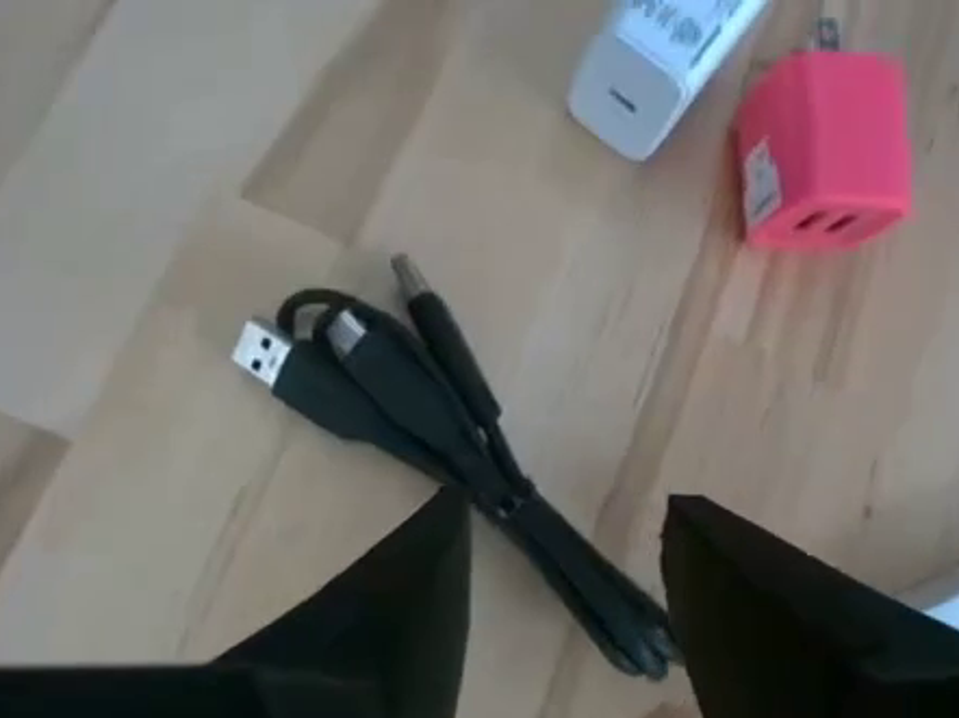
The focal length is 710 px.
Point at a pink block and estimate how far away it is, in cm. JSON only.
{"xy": [821, 120], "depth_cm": 16.2}
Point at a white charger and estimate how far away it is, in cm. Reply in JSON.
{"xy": [660, 46], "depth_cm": 15.2}
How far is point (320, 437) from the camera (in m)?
0.163
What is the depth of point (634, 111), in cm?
16.9
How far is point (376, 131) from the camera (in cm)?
17.7
